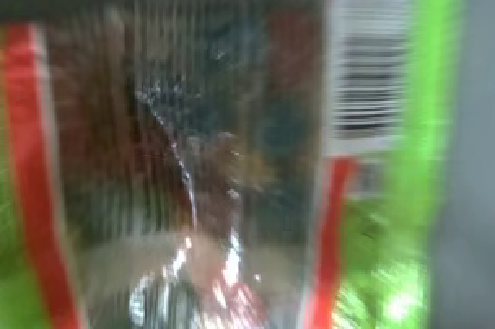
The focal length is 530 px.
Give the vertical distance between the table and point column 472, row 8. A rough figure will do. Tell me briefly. It's 0 mm up.
